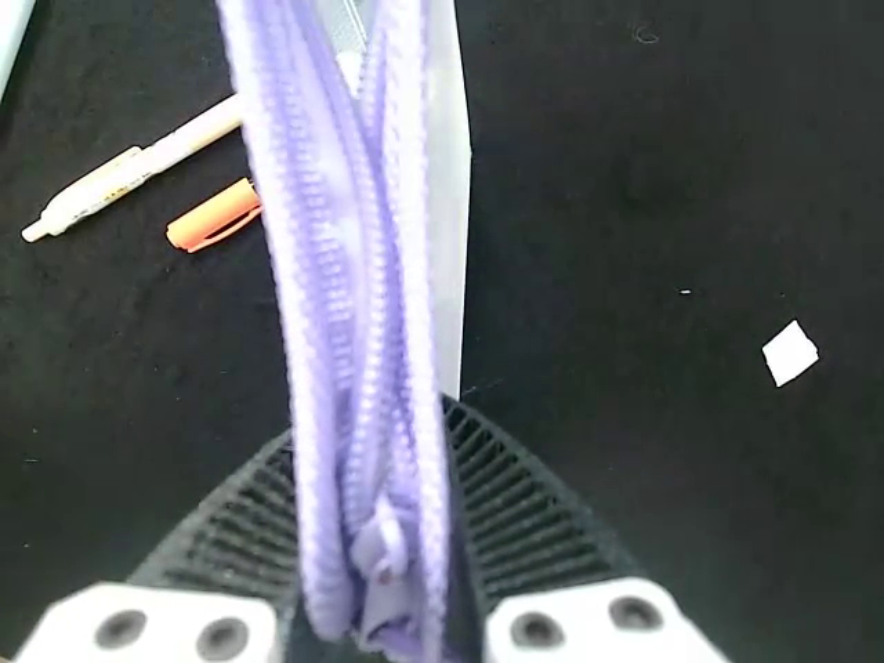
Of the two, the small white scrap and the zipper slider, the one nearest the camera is the zipper slider.
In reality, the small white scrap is 2 centimetres wide.
